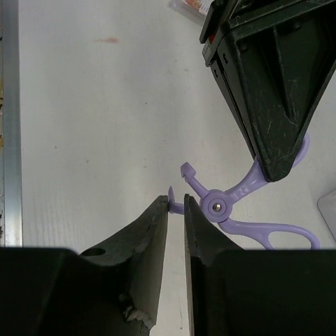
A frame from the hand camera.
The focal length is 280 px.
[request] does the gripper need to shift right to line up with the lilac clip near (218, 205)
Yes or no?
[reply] yes
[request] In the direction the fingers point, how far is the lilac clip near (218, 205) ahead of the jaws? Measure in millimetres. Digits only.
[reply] 7
